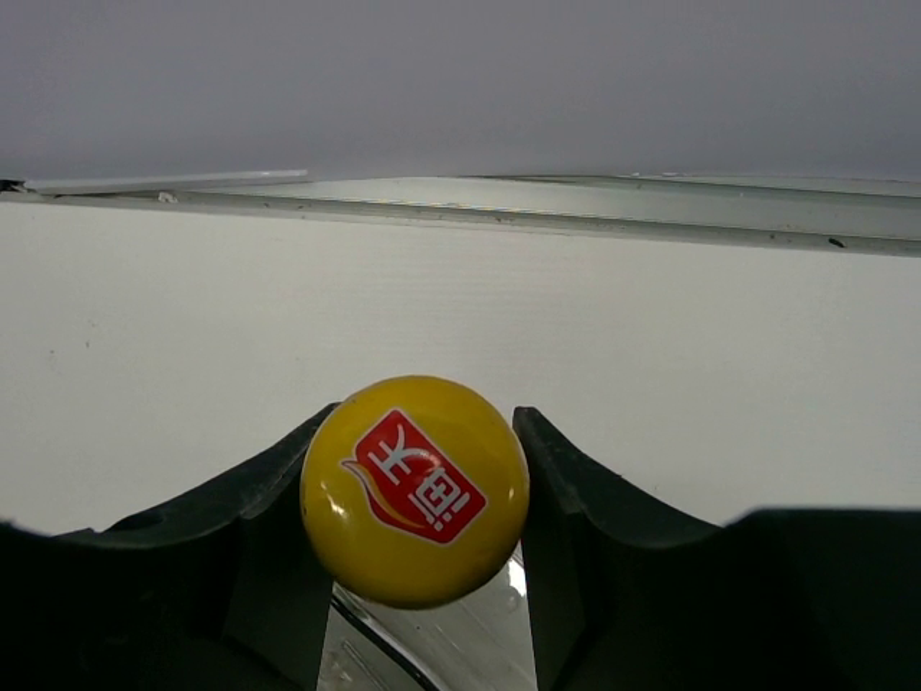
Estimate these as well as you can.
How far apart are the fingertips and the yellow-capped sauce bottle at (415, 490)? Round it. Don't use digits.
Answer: six centimetres
